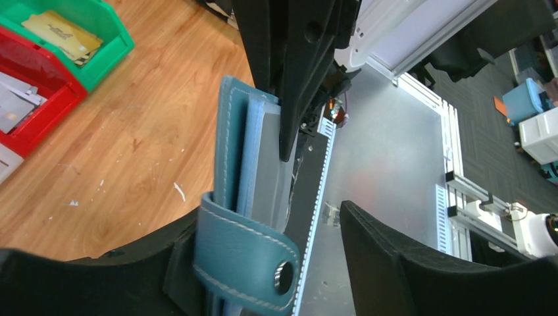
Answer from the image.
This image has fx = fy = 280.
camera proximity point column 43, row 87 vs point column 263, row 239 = point column 263, row 239
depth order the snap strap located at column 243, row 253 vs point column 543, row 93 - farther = point column 543, row 93
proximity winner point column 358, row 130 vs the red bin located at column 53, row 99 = red bin located at column 53, row 99
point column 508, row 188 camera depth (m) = 2.781
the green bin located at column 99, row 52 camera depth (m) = 0.420
